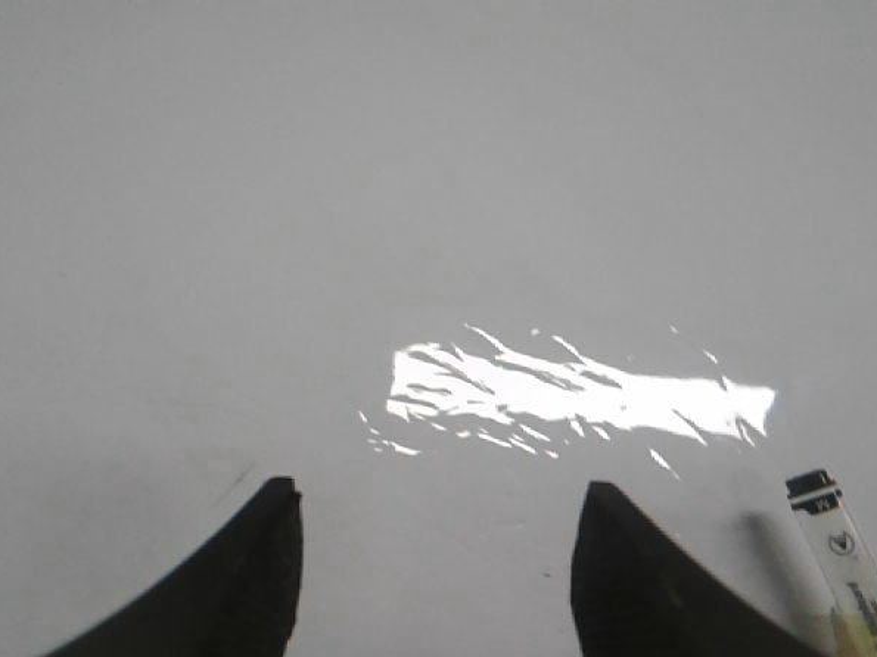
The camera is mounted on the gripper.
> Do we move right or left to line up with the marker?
right
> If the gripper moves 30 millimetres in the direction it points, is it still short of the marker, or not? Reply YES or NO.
YES
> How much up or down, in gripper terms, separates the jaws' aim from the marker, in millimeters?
down: 87 millimetres
